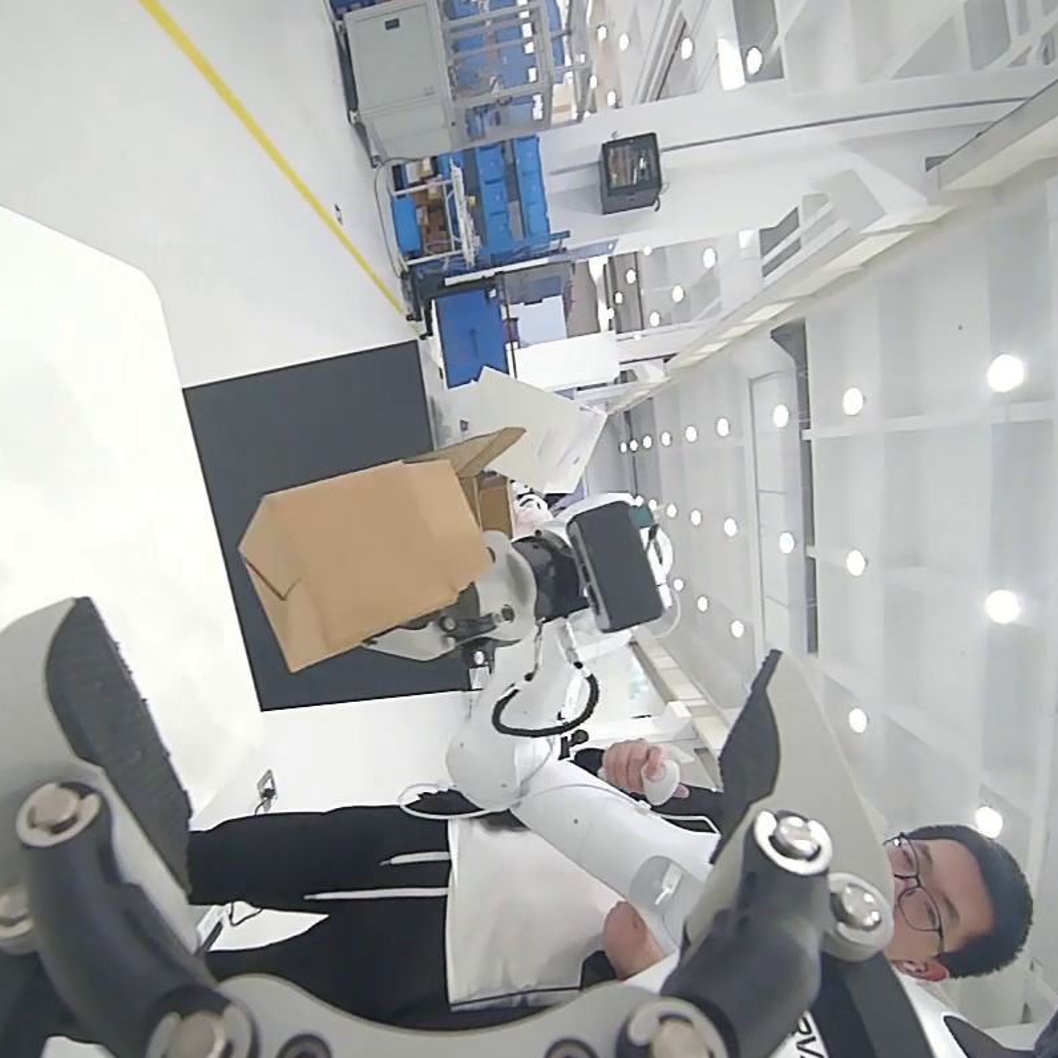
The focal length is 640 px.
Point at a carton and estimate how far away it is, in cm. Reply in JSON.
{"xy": [355, 556], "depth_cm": 32.7}
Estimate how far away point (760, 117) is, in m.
4.63
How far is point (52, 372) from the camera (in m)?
0.55
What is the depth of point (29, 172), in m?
1.43
